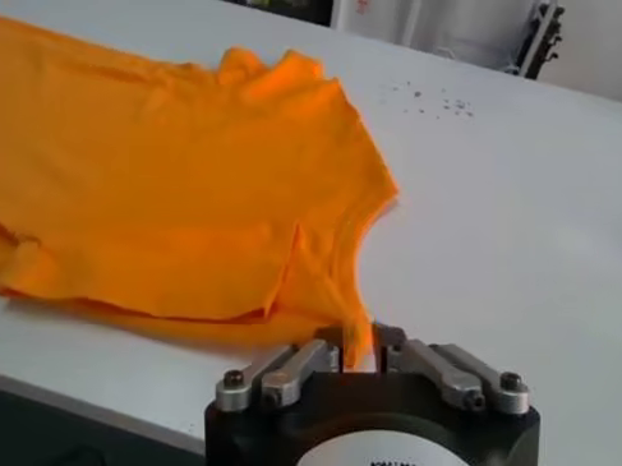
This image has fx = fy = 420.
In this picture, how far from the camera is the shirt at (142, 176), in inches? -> About 13.7 in
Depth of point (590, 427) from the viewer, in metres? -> About 0.236 m
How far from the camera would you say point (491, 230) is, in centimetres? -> About 35.2 cm
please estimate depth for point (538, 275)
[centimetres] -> About 32.1 cm
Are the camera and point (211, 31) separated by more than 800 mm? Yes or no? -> No
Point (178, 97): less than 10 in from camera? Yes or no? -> No
